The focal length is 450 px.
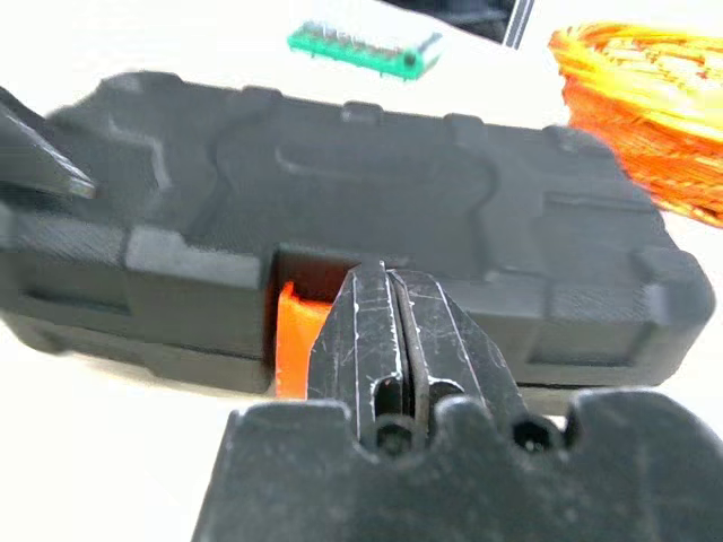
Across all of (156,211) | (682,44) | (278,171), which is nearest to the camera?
(156,211)

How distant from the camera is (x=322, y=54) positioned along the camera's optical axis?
17.44 inches

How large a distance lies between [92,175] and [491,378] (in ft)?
0.397

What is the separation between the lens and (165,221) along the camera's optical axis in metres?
0.119

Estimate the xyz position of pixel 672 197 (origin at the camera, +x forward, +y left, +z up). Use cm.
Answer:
(27.3, -19.6, 4.4)

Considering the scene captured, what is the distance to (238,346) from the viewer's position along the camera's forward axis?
0.133m

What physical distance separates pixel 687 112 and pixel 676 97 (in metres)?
0.010

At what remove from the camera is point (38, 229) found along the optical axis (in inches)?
4.78

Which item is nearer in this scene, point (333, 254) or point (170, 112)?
point (333, 254)

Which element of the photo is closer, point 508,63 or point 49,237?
point 49,237

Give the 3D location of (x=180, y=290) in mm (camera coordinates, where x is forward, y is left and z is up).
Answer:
(122, 49, -6)

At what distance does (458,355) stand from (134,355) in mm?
118

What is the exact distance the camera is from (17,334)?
14.5 centimetres

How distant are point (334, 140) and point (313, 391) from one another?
123mm

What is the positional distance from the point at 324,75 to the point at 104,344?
0.338 m

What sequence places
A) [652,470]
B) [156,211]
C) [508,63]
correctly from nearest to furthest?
[652,470], [156,211], [508,63]

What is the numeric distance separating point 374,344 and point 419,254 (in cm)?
6.0

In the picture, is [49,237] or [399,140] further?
[399,140]

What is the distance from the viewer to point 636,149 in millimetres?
264

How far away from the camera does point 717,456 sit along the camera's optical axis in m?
0.044

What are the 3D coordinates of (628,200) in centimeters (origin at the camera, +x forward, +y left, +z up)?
(15.8, -9.7, 2.4)

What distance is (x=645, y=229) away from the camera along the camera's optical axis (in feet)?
0.470

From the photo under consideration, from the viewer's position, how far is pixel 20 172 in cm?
12.2
